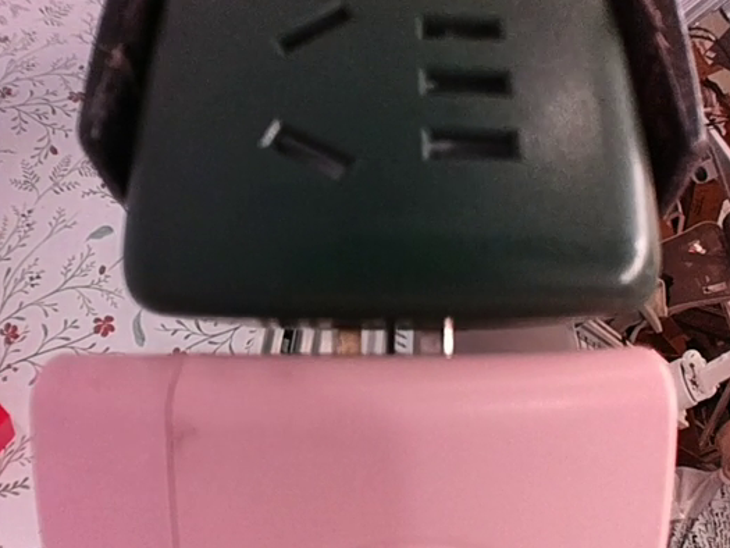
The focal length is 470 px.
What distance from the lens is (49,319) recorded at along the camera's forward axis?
0.29 meters

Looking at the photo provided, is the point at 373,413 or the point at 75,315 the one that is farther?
the point at 75,315

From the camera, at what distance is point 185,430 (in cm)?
3.5

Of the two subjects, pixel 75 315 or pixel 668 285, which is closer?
pixel 75 315

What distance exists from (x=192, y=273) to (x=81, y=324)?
0.33 meters

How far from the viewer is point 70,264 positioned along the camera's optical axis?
1.055 ft

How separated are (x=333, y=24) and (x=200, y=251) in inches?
1.04

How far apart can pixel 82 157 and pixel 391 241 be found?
0.43 m

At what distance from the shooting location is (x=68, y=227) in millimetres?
334

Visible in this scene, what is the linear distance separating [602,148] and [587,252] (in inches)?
0.41

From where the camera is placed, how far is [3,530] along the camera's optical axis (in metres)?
0.20

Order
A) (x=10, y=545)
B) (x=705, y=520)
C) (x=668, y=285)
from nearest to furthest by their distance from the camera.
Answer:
1. (x=10, y=545)
2. (x=705, y=520)
3. (x=668, y=285)

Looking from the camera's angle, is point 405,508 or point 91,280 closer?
point 405,508

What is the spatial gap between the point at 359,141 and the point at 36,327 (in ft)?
1.11

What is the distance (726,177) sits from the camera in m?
0.59

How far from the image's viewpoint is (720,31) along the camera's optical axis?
20.93 inches

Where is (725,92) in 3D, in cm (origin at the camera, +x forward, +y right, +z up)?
(305.8, 308.0, 157.2)

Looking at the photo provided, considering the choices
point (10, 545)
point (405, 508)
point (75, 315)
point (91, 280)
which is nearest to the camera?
point (405, 508)

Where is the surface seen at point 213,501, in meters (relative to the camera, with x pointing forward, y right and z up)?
(0.034, -0.012, -0.018)

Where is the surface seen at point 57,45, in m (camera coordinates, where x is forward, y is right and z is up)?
(0.409, -0.338, 0.257)

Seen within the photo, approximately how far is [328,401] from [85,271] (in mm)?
363

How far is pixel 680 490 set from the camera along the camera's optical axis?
0.75 m

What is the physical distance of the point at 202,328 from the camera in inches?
14.52
